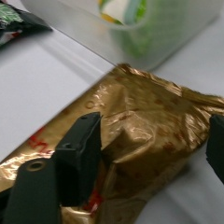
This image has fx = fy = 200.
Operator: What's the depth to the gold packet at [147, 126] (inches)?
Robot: 3.5 in
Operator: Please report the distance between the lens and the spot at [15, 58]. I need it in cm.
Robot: 22.7 cm
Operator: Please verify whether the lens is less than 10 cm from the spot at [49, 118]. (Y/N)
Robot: N
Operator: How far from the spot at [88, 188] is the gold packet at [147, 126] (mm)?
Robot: 36 mm
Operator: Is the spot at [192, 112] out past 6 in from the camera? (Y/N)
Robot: N
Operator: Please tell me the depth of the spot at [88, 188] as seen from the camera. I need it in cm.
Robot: 7.4 cm
